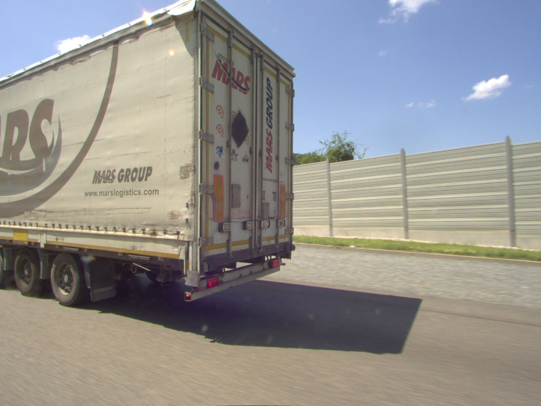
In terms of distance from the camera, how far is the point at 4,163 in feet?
20.3

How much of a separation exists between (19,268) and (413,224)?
1514cm

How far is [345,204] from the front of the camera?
18068 millimetres

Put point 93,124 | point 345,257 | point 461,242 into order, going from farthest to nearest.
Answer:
1. point 461,242
2. point 345,257
3. point 93,124

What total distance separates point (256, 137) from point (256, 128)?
10 centimetres

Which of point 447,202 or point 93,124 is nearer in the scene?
point 93,124

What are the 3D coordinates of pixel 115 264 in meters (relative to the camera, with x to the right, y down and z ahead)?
(-2.32, 0.88, 4.84)

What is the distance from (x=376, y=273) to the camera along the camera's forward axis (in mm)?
8336

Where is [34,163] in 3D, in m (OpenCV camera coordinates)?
(-4.10, -0.66, 5.57)

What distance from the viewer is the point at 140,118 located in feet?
14.1

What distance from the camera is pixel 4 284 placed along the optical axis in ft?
20.3

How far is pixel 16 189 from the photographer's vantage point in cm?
592

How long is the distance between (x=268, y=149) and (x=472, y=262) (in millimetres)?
8546

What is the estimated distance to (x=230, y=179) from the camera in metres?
3.70

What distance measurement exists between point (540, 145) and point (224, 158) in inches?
566

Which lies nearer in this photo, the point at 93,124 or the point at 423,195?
the point at 93,124

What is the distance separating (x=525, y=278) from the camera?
7762 millimetres

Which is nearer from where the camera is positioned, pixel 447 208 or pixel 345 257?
pixel 345 257

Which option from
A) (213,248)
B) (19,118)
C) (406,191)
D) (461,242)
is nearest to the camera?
(213,248)

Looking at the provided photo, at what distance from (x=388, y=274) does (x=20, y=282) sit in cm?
800

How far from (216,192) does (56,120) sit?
11.5 feet

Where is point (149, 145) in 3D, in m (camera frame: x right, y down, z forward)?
(-1.56, -0.71, 4.20)

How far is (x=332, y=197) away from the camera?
729 inches
